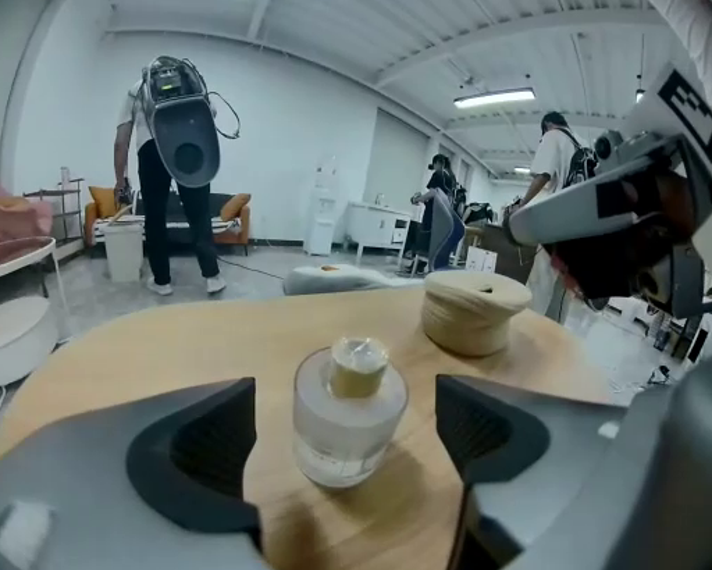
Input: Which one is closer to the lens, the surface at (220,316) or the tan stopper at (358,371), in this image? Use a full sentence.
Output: Checking the surface at (220,316) against the tan stopper at (358,371), the one with less depth is the tan stopper at (358,371).
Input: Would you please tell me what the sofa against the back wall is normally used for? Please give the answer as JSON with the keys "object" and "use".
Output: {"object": "sofa", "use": "sitting or relaxing on"}
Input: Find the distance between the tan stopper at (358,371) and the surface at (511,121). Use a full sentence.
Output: In the real scene, the tan stopper at (358,371) and the surface at (511,121) are separated by 4.63 m, point to point.
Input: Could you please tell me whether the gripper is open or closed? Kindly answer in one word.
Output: Open
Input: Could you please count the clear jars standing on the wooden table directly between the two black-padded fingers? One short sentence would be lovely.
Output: There is one clear jar between the fingers.
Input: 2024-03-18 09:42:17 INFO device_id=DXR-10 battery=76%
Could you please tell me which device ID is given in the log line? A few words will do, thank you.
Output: Device ID DXR-10
